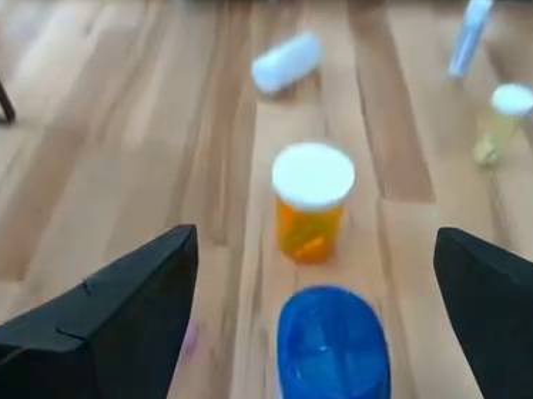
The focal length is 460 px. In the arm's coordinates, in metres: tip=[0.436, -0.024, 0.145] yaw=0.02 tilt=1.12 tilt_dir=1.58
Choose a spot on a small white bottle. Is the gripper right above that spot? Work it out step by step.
Small white bottle: at (291, 60)
Where the gripper would land: below the image
Error right in the image ≈ 0.000 m
Error up in the image ≈ 0.285 m
Image right, in the arm's axes = (cos(yaw), sin(yaw)) = (cos(0.02), sin(0.02)) = (1.000, 0.020)
Image up, in the arm's axes = (-sin(yaw), cos(yaw)) = (-0.020, 1.000)
Move = error right × image right + error up × image up = 0.000 × (1.000, 0.020) + 0.285 × (-0.020, 1.000) = (-0.006, 0.285) m
New position = tip + move = (0.436, -0.024) + (-0.006, 0.285) = (0.430, 0.261) m
Length of the move = √((-0.006)² + 0.285²) = 0.285 m
Lined up (within 0.02 m)? 0.285 ≥ 0.02, so no
